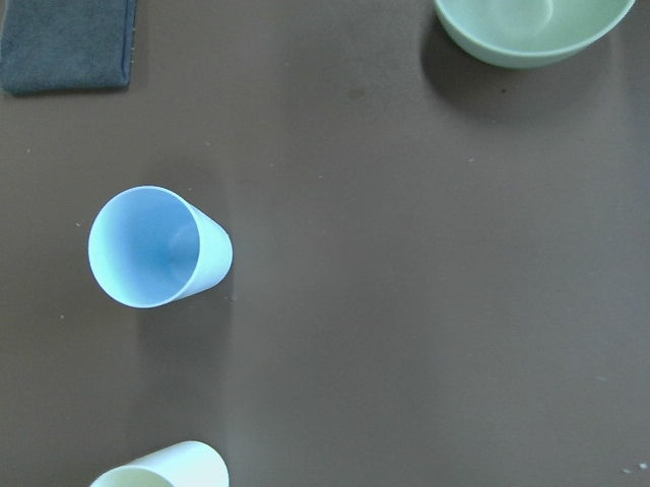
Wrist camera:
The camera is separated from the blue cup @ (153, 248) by 14.2 inches.
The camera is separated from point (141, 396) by 14.6 inches.
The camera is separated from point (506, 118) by 13.7 inches.
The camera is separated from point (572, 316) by 12.8 inches.
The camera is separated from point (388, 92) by 14.4 inches.
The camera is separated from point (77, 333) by 15.2 inches.
